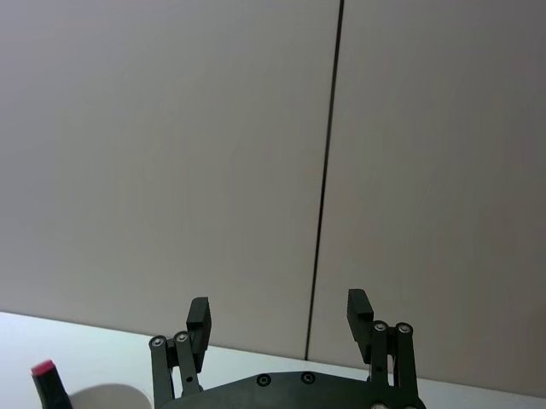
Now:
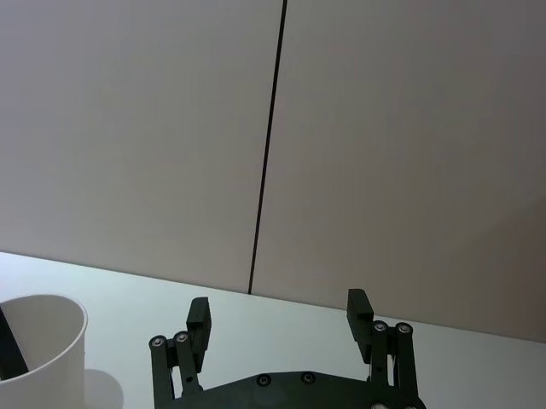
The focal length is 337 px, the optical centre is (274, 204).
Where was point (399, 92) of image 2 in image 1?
[476, 159]
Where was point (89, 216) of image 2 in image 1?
[155, 297]
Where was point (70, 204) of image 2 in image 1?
[138, 286]
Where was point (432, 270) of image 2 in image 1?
[533, 349]
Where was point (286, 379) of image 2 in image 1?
on the gripper
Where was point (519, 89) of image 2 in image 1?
out of view
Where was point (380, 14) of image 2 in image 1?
[448, 86]
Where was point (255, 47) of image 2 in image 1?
[321, 126]
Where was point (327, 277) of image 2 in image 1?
hidden
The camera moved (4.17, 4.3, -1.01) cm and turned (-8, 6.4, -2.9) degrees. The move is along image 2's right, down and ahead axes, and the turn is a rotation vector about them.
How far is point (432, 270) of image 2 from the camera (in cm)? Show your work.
Same point in image 1: (533, 349)
Lens distortion: small
Without the rotation = (533, 349) rotated by (8, -6.4, 2.9) degrees = (462, 298)
Parallax in x = 462 − 432 = 30 px
Pixels from centre = 462 − 274 = 188 px
Depth = (focal length × move right − pixels from centre × move ahead) / parallax = (337 × 4.17 − 188 × (-1.01)) / 30 = (1405.29 − (-189.88)) / 30 = 1595.17 / 30 = 53.2 cm
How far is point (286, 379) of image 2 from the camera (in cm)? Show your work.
Same point in image 1: it moves with the camera, so can't triangulate
Depth by eye ≈ 10.8 cm
